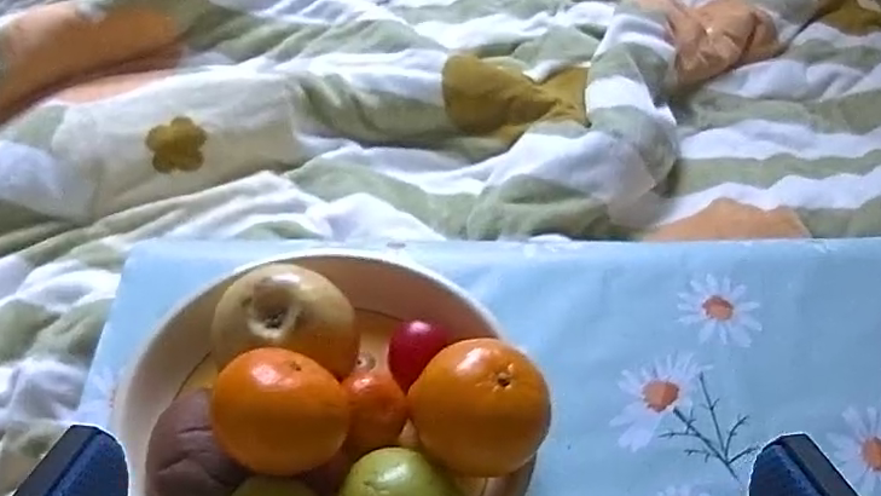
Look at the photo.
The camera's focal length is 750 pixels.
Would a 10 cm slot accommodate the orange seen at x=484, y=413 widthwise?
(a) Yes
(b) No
a
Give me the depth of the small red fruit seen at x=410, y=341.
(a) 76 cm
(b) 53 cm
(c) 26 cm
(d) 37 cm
d
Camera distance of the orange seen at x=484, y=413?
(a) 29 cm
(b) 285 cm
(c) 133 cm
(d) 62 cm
a
